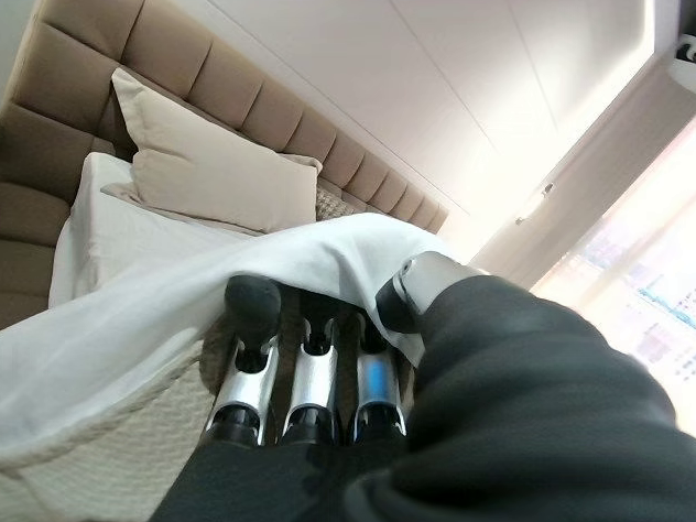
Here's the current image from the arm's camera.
### The spot at <650, 289> further away than the tan tufted headboard near <204, 106>? Return a boolean.
true

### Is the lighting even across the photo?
No, the right side by the window is very bright and washed out, while the robot hand is much darker.

### What distance separates the spot at <90, 107> from the camera, in m?
0.95

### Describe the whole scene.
A black and silver robot hand is gripping the edge of a white sheet or cover over a bed. Behind it are a beige pillow and a tan padded headboard against a pale wall. Bright light comes in through a curtained window on the right, and the view is tilted.

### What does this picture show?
It shows a robot hand holding white bedding on a bed with a beige pillow and a padded headboard.

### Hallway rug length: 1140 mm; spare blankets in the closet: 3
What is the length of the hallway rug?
The hallway rug is 1140 mm long.

